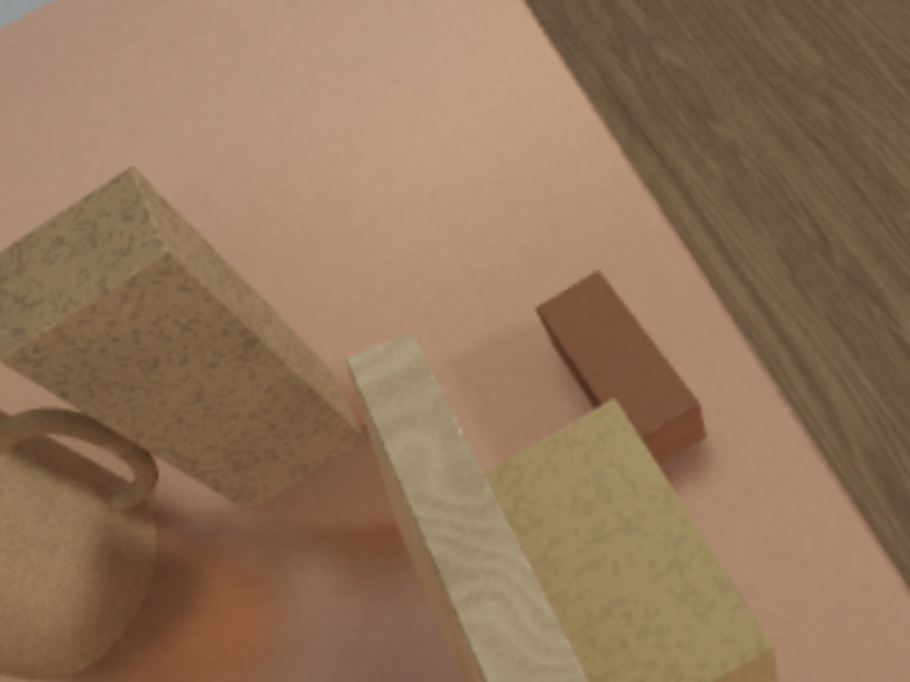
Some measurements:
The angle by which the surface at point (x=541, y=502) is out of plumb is 90°.
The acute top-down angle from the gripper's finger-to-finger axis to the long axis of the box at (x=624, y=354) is 64°.
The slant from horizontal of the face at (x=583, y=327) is 0°.
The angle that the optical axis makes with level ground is 58°.
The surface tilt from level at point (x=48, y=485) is 89°.
